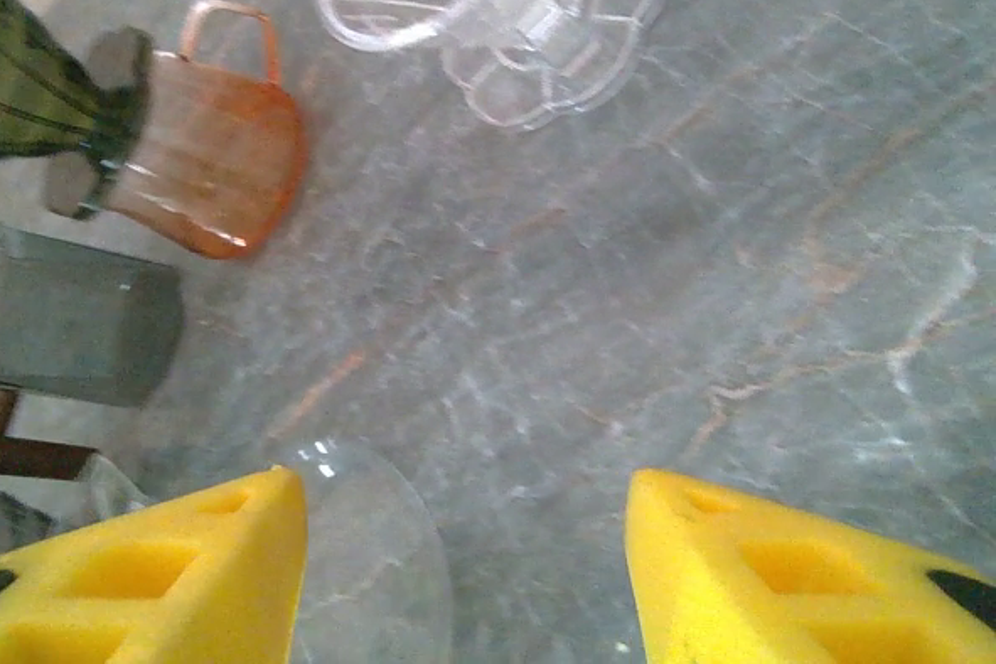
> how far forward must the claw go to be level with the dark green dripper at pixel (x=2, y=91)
Approx. 0.18 m.
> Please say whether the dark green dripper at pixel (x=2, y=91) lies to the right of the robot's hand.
No.
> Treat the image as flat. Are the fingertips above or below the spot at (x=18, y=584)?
Above.
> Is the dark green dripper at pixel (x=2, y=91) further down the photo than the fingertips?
No.
